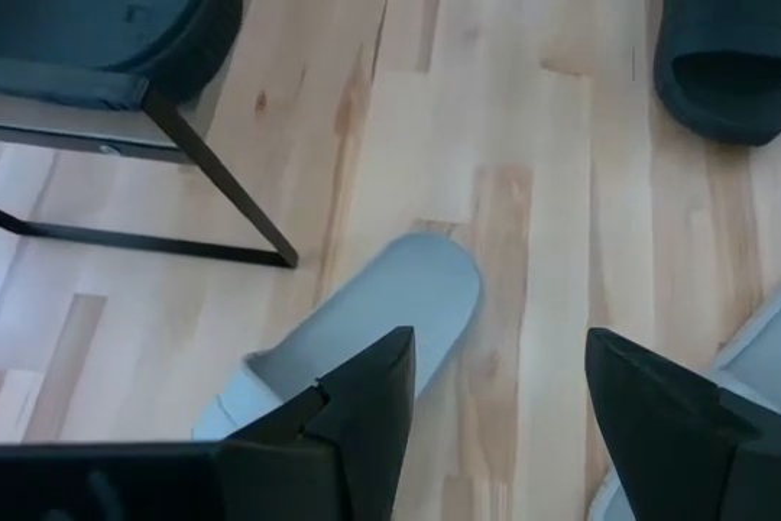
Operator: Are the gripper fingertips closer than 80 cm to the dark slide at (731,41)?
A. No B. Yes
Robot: B. Yes
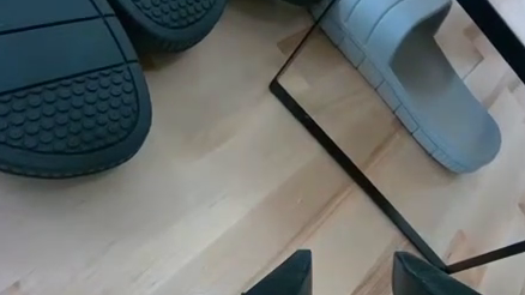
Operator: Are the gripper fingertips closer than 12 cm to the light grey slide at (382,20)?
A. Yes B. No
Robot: B. No
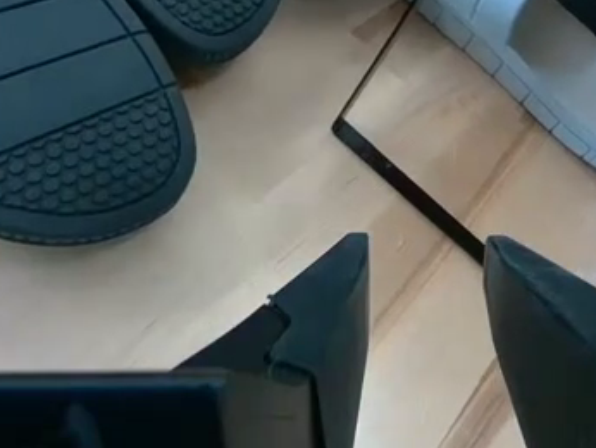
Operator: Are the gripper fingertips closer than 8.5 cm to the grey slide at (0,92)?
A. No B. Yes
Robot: A. No
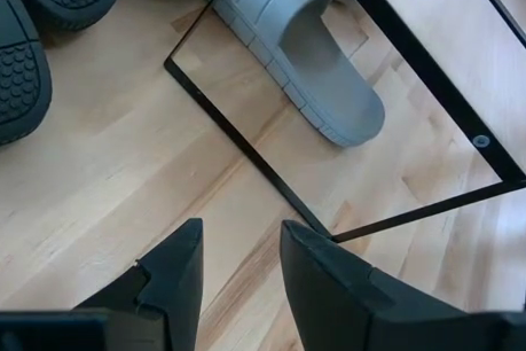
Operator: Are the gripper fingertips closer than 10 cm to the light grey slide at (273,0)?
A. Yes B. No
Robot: B. No
